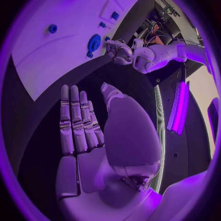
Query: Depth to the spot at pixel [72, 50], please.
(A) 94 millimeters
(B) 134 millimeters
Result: B
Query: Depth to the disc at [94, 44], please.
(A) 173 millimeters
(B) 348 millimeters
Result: A
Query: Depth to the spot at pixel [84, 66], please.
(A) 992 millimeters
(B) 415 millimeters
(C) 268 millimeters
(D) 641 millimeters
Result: C
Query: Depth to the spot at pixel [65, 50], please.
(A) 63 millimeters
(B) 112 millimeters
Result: B
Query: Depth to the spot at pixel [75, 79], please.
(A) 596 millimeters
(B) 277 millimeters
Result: B
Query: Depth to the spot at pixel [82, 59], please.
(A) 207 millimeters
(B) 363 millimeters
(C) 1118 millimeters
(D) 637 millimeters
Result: A
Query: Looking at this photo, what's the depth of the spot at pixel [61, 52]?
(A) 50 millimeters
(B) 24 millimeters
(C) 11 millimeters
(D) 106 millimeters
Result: D
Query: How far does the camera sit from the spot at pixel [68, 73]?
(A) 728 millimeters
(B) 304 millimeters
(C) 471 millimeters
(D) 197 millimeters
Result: D
